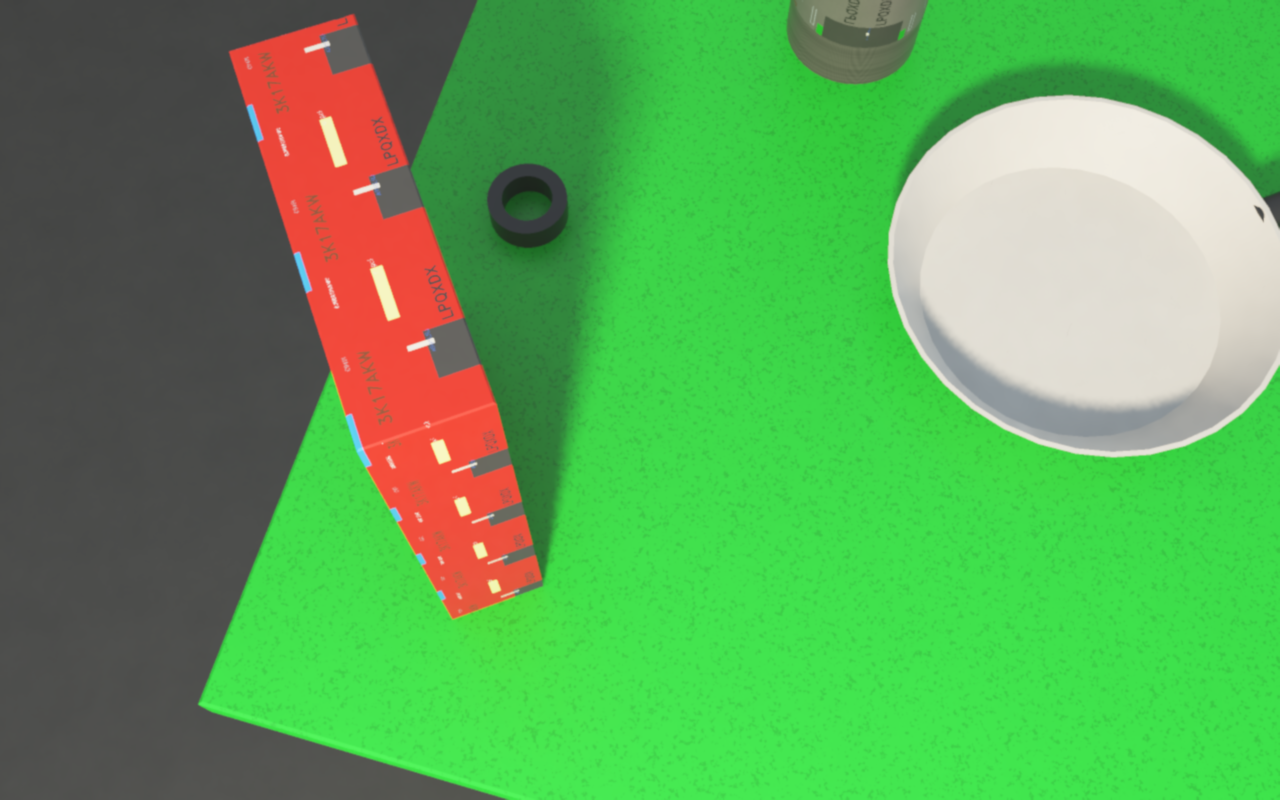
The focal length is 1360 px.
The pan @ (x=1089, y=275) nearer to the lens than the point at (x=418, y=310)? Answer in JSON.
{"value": false}

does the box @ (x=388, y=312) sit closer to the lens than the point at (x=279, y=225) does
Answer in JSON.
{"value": true}

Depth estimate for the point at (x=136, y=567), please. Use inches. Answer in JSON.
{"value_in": 66.4}

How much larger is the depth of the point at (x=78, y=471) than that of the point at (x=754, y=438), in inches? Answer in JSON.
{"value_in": 36.1}

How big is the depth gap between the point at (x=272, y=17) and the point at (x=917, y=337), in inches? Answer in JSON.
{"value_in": 47.1}

